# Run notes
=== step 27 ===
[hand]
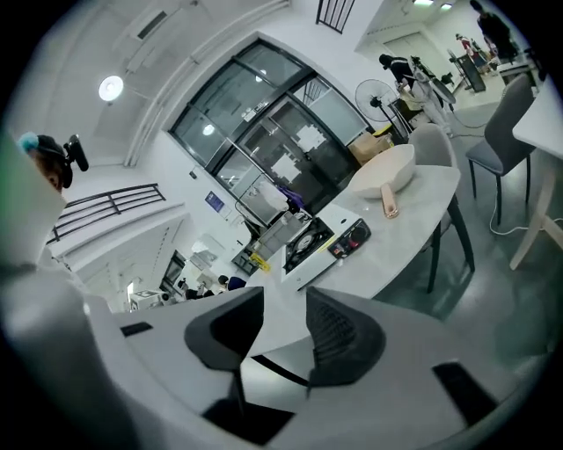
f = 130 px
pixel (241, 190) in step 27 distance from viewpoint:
3.06 m.
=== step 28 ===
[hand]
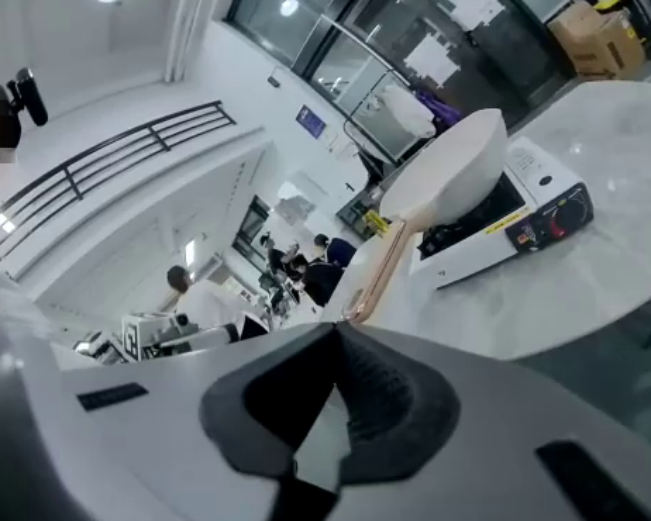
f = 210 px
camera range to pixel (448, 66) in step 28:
1.59 m.
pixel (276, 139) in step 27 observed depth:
2.64 m.
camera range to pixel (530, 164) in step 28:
0.26 m.
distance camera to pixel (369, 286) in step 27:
0.26 m.
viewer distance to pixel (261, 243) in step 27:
2.67 m.
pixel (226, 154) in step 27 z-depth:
2.74 m.
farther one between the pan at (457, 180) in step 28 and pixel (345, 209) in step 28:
Pixel (345, 209) in step 28.
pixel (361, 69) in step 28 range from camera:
2.07 m.
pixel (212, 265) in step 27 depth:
2.89 m.
